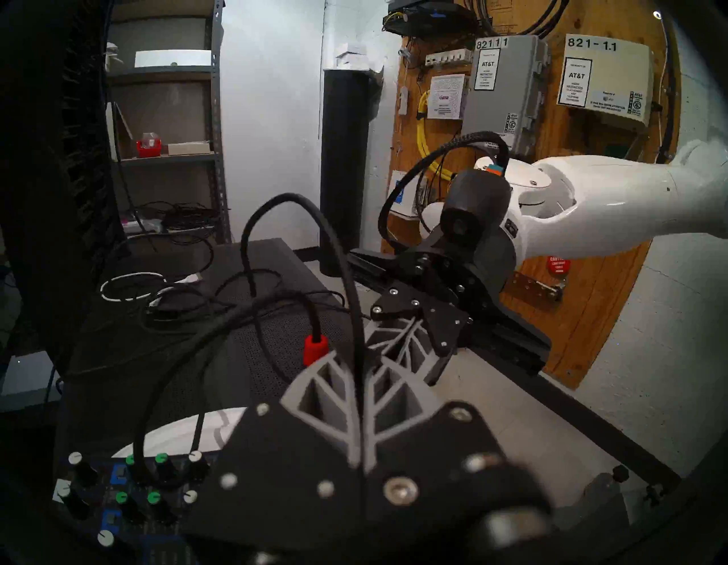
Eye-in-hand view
Next: the spot at (393, 68) or the spot at (161, 433), which is closer to the camera? Reply in plain English.
=> The spot at (161, 433) is nearer.
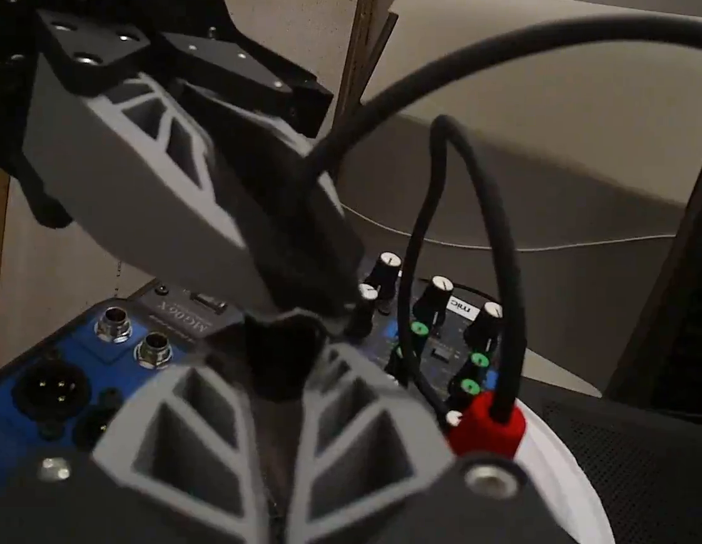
Next: the spot at (127, 143) or the spot at (624, 234), which is closer to the camera? Reply in plain English.
=> The spot at (127, 143) is nearer.
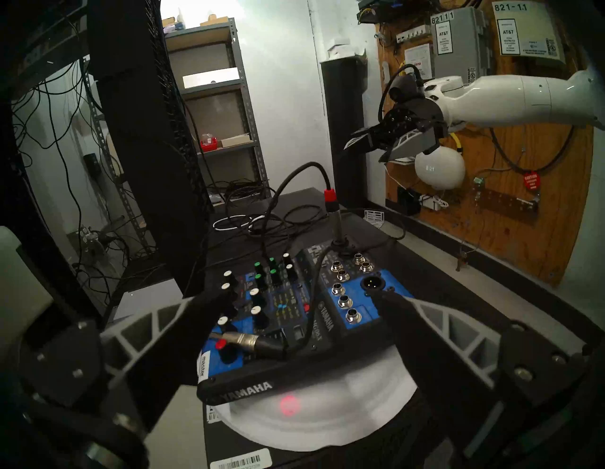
Next: the spot at (410, 50) or the spot at (318, 349), which is closer to the camera? Reply in plain English.
=> The spot at (318, 349) is nearer.
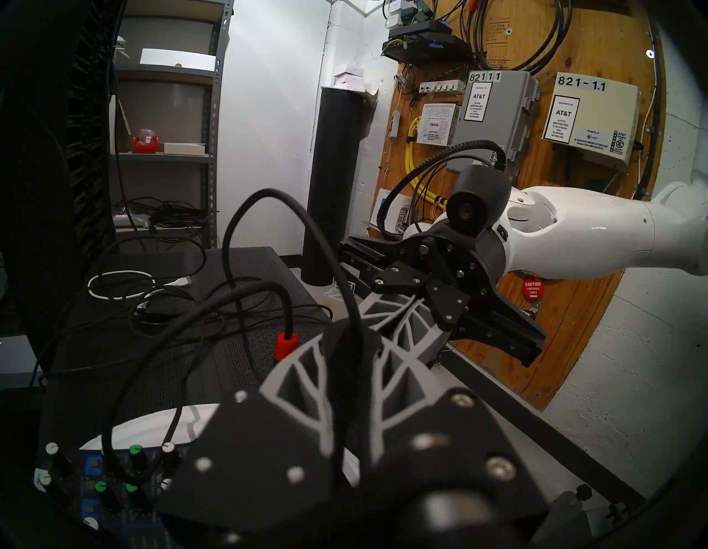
Next: the spot at (412, 47) or the spot at (504, 338), which is closer to the camera? Reply in plain English.
=> The spot at (504, 338) is nearer.
